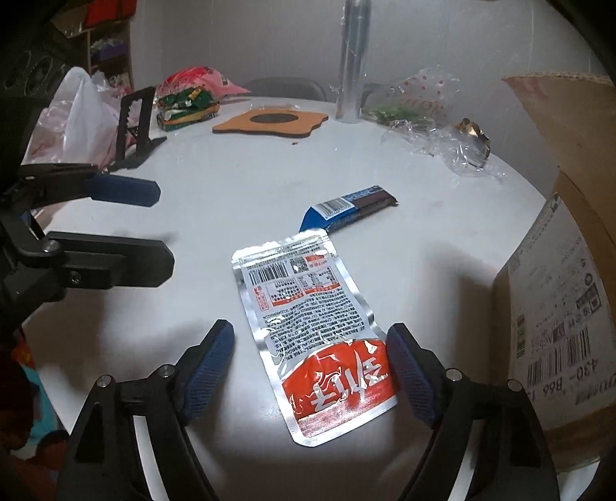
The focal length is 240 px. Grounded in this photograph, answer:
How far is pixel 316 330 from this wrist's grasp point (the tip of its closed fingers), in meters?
0.005

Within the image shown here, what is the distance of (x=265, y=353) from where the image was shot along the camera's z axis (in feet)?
0.39

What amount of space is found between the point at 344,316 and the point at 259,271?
63mm

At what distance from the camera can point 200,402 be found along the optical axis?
72 millimetres

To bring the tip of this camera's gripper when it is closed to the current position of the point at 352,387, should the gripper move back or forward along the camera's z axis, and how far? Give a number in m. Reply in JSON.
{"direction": "back", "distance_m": 0.023}

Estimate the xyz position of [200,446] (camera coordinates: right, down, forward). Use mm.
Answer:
(-55, 95, 84)

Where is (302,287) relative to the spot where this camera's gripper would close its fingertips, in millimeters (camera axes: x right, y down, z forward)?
(-4, -20, 17)

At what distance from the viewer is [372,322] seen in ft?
0.43

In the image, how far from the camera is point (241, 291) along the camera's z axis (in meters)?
0.14

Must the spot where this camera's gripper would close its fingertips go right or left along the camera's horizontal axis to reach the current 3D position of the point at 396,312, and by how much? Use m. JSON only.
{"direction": "right", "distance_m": 0.056}

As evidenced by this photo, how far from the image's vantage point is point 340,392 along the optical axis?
0.10 metres

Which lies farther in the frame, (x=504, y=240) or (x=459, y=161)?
(x=459, y=161)

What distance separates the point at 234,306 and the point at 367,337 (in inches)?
3.25

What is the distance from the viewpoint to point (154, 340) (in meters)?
0.12

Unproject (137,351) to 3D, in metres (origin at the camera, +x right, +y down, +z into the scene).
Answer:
(-0.108, 0.057, 0.114)

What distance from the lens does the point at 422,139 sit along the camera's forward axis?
0.36 m

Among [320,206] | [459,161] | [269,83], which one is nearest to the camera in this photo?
[320,206]

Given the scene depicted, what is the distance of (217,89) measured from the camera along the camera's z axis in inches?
20.31

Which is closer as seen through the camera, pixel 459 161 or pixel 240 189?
pixel 240 189

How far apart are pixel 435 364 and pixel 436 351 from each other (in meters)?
0.06

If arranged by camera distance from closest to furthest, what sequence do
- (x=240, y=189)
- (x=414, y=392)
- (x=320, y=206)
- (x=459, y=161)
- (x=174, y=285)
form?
(x=414, y=392), (x=174, y=285), (x=320, y=206), (x=240, y=189), (x=459, y=161)

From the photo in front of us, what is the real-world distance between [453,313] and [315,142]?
0.30 m

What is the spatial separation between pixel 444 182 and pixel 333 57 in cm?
88.0

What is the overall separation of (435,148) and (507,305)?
326 millimetres

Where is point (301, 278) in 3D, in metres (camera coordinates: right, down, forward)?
(-0.004, 0.011, 0.151)

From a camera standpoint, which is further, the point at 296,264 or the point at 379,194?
the point at 379,194

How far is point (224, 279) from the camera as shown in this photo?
156 millimetres
